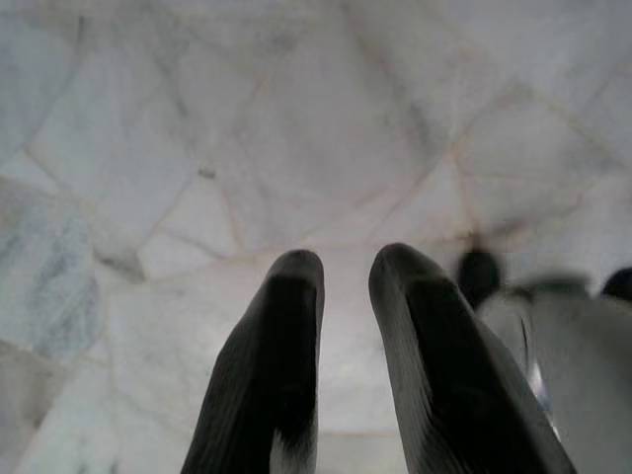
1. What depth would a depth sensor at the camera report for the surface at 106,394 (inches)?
30.0
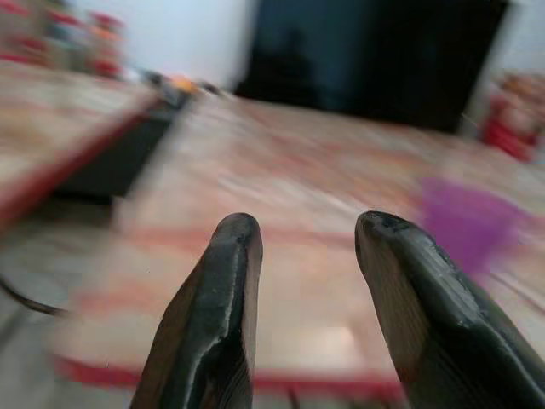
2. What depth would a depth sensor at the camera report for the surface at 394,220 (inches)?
3.3
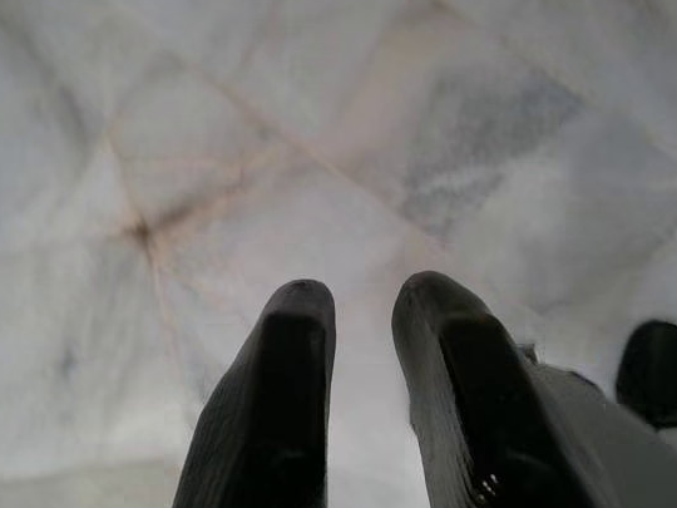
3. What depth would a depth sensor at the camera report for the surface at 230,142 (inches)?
26.2
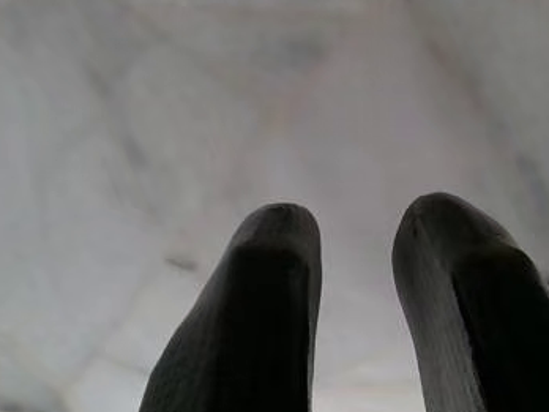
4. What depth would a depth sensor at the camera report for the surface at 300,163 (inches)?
25.4
